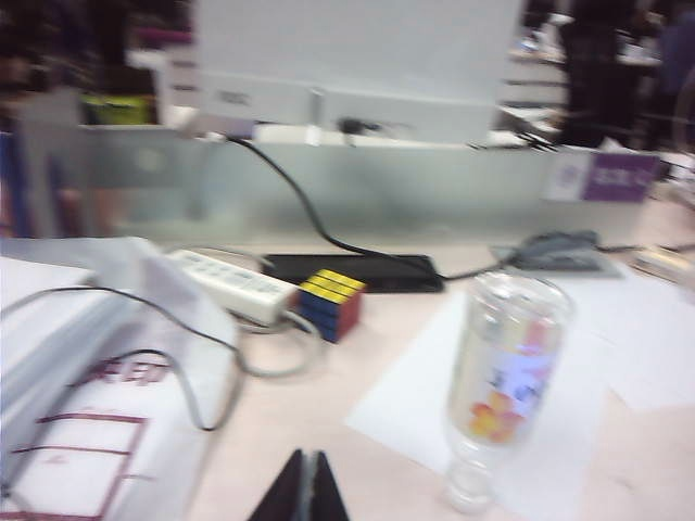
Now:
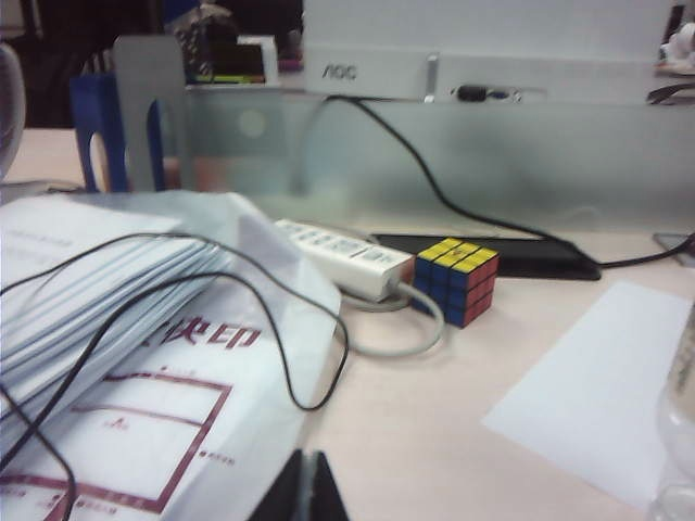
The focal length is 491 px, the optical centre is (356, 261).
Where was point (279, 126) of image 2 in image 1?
[174, 161]
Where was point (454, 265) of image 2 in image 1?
[328, 296]
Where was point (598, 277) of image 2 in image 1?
[443, 289]
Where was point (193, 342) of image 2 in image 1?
[111, 382]
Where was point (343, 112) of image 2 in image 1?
[233, 150]
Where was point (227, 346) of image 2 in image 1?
[140, 383]
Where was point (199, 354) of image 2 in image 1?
[116, 392]
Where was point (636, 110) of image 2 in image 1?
[475, 151]
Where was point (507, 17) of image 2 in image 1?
[376, 60]
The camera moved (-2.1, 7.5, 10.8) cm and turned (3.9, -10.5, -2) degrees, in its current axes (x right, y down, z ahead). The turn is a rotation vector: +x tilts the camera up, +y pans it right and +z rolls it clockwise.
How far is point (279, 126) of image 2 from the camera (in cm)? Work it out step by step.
Same point in image 1: (174, 161)
Lens distortion: small
With the camera's turn undone = (174, 161) rotated by (-3.9, 10.5, 2) degrees = (275, 195)
Parallax in y = 195 - 126 = 69 px
Pixels from centre = 195 - 261 = -66 px
Depth = (focal length * move down - pixels from centre * move ahead) / parallax = (491 * 7.5 - (-66) * 10.8) / 69 = (3682.5 - (-712.8)) / 69 = 4395.3 / 69 = 63.7 cm
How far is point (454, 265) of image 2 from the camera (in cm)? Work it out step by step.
Same point in image 1: (328, 296)
Lens distortion: small
With the camera's turn undone = (328, 296) rotated by (-3.9, 10.5, 2) degrees = (417, 331)
Parallax in y = 331 - 265 = 66 px
Pixels from centre = 331 - 261 = 70 px
Depth = (focal length * move down - pixels from centre * move ahead) / parallax = (491 * 7.5 - 70 * 10.8) / 66 = (3682.5 - 756) / 66 = 2926.5 / 66 = 44.3 cm
